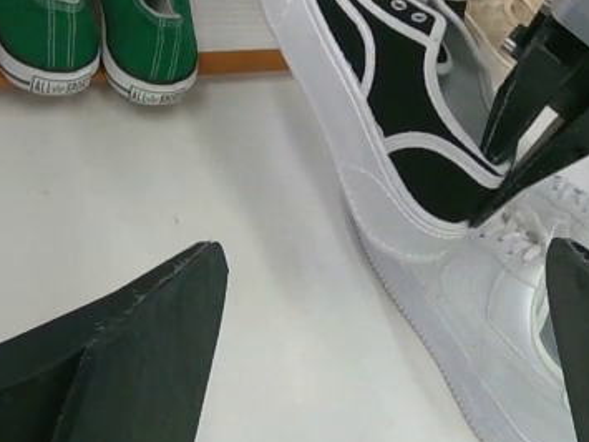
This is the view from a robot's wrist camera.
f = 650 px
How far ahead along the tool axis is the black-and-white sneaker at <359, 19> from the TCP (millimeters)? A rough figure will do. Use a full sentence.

Ignoring sideways offset, the black-and-white sneaker at <359, 19> is ahead of the fingertips along the gripper's axis by 212 millimetres.

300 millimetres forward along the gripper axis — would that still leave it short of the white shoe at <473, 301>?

no

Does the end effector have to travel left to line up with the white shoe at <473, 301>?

no

